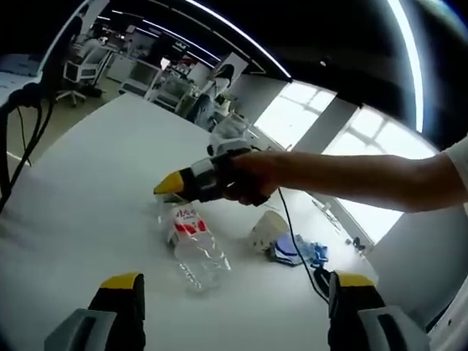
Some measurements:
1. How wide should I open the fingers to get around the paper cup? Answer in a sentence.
That'd be about 2.0 inches.
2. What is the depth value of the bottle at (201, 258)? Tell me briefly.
Maybe 8.3 inches.
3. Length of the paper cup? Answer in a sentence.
I'd guess 3.4 inches.
